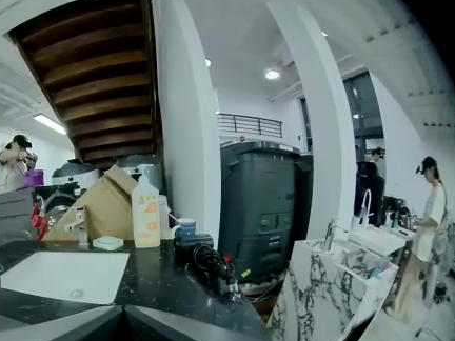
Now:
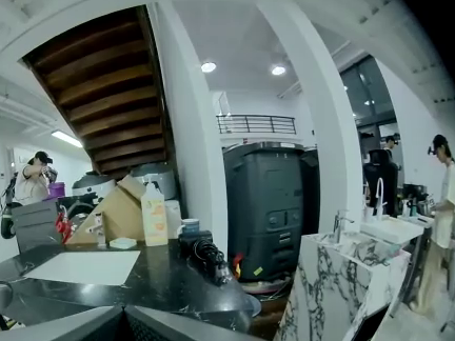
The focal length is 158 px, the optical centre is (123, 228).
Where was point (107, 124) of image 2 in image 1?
[94, 110]
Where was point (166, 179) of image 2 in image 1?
[154, 173]
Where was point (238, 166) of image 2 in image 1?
[234, 165]
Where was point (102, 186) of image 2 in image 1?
[85, 176]
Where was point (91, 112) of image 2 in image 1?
[77, 95]
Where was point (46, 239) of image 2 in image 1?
[22, 234]
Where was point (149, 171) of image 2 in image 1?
[136, 162]
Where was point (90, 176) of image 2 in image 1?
[72, 164]
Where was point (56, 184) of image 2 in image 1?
[34, 172]
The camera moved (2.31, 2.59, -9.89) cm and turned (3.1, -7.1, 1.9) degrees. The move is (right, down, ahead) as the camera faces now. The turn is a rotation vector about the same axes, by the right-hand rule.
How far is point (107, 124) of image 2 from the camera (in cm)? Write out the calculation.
Same point in image 1: (94, 110)
Lens distortion: too large to triangulate
Depth: about 198.9 cm
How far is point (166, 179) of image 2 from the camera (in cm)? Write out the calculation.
Same point in image 1: (154, 173)
Lens distortion: small
With the camera's turn undone = (154, 173) rotated by (-3.1, 7.1, -1.9) degrees = (172, 180)
Parallax in x = 172 - 166 = 6 px, too small to triangulate
Depth: about 167.9 cm
